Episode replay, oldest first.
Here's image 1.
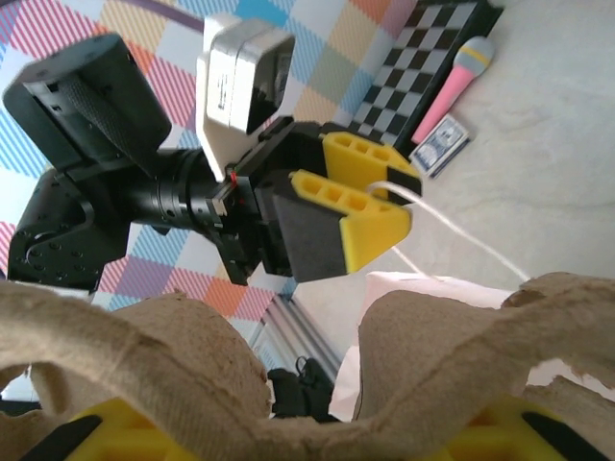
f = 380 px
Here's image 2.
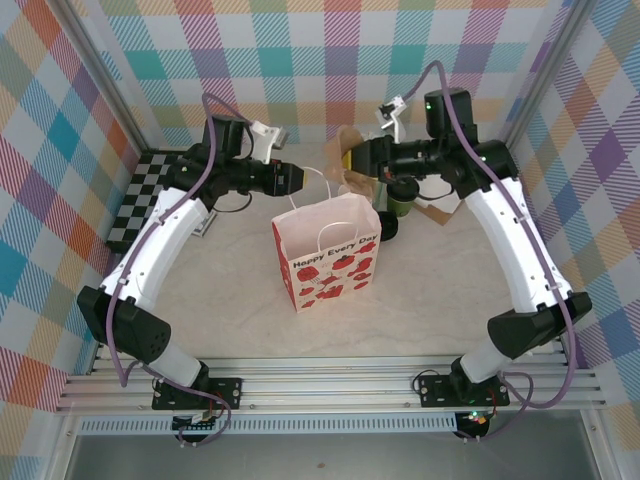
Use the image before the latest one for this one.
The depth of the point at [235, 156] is 21.4 cm.
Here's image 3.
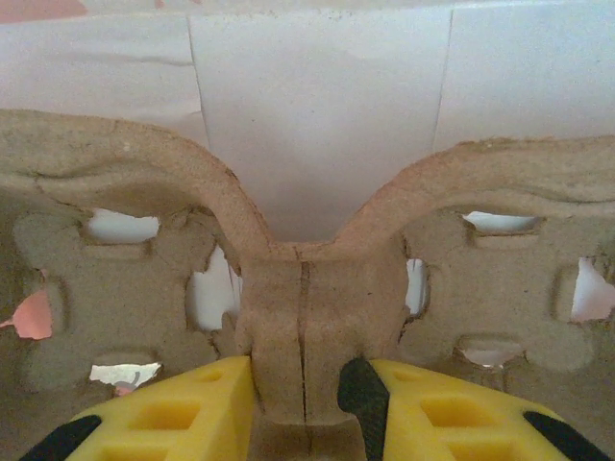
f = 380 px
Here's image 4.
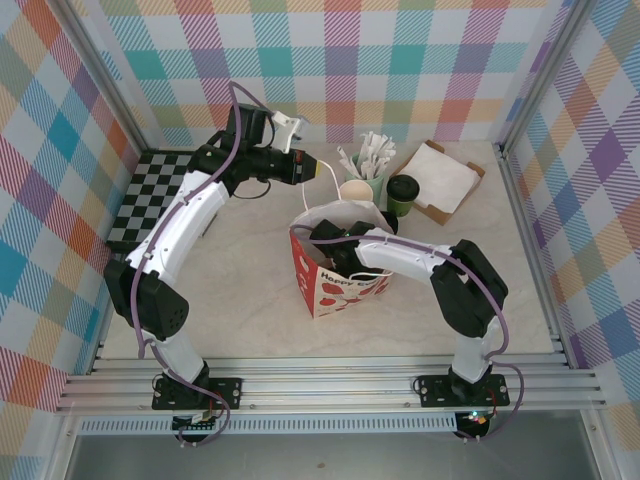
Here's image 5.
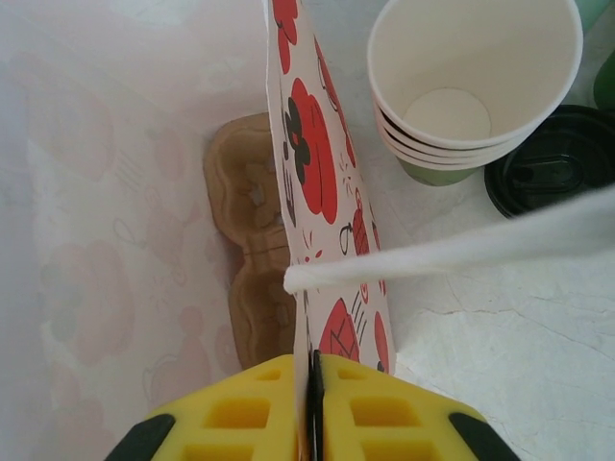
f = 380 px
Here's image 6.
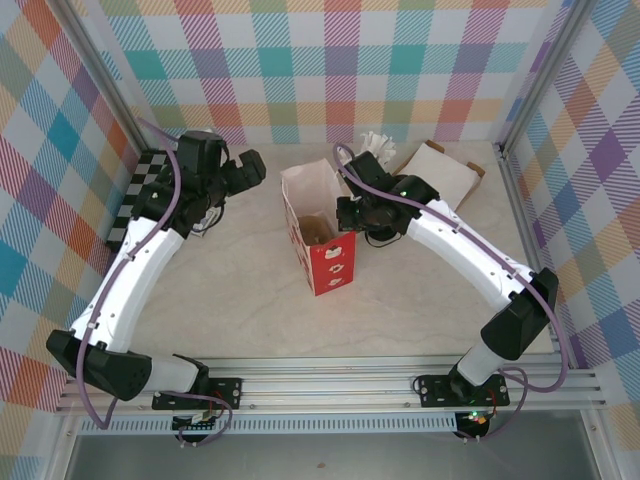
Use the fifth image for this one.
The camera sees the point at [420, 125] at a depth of 26.8 cm.
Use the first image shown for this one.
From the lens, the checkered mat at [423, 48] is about 67.4 cm away.
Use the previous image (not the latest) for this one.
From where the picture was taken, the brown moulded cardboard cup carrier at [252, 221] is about 31.8 cm away.
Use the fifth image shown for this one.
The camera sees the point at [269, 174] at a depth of 32.5 cm.
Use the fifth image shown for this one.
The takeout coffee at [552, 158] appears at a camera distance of 27.1 cm.
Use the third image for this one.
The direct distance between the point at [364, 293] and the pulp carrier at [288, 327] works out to 1.9 cm.
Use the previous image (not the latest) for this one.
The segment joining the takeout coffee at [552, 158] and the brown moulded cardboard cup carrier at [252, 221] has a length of 23.2 cm.
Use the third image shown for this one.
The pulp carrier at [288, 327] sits 8.4 cm from the camera.
